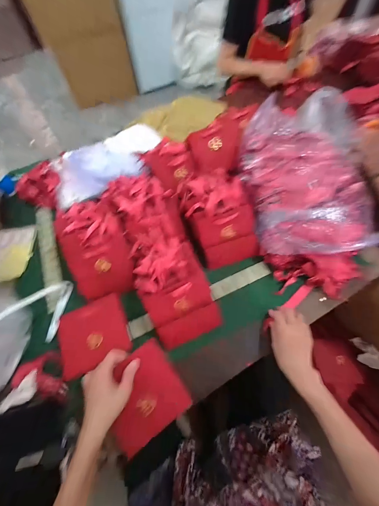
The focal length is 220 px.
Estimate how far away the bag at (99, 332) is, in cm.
50.4
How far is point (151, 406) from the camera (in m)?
0.407
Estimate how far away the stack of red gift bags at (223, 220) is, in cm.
59.5
